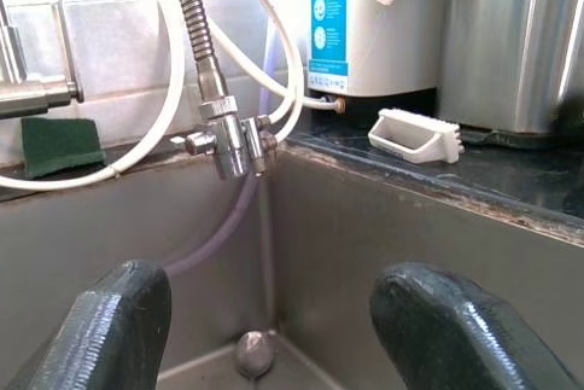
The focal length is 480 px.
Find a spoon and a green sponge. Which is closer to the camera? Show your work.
Spoon: at (255, 355), depth ≈ 48.7 cm
Green sponge: at (56, 144), depth ≈ 40.5 cm
Depths: 40.5 < 48.7
Answer: green sponge
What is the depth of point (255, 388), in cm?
47.1
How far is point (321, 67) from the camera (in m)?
0.454
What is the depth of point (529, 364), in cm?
6.2
